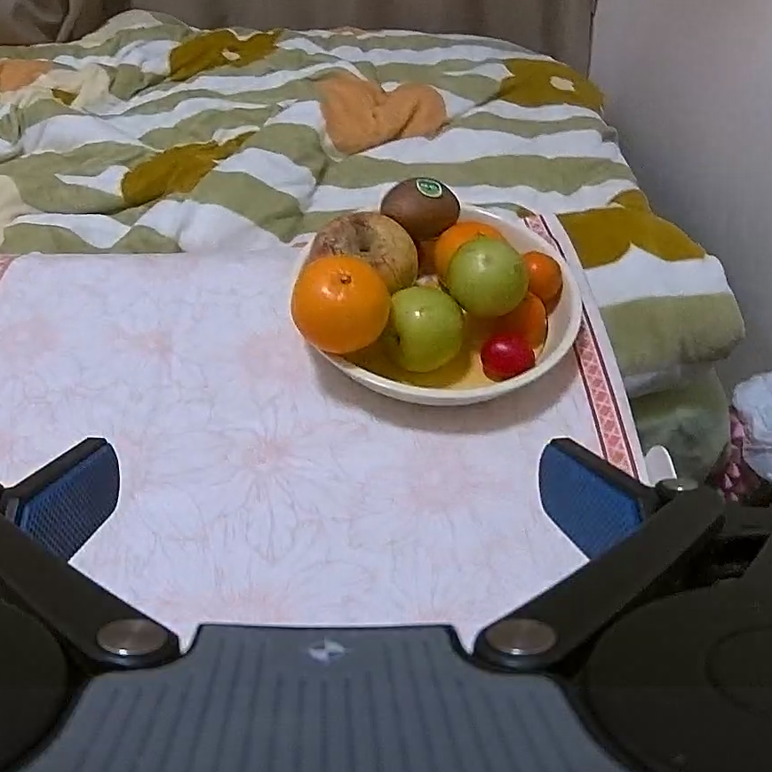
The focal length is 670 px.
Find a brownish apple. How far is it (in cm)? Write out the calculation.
Position in the image: (374, 244)
Endpoints: (322, 229), (418, 261)
Apparent size = √((418 - 322)² + (261 - 229)²) = 101 px
Actual size ≈ 6.7 cm
Depth = focal length × actual size / apparent size = 670 × 6.7 / 101 = 44.4 cm
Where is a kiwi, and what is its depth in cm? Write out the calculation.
Position in the image: (421, 206)
Endpoints: (396, 184), (446, 230)
Apparent size = √((446 - 396)² + (230 - 184)²) = 68 px
Actual size ≈ 4.9 cm
Depth = focal length × actual size / apparent size = 670 × 4.9 / 68 = 48.3 cm
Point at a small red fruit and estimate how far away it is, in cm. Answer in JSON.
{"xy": [506, 355], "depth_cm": 41.0}
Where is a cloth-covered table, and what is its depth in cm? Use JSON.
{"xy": [182, 415], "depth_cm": 41.1}
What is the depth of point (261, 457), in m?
0.388
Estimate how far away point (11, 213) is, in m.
0.886
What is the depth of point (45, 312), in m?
0.483
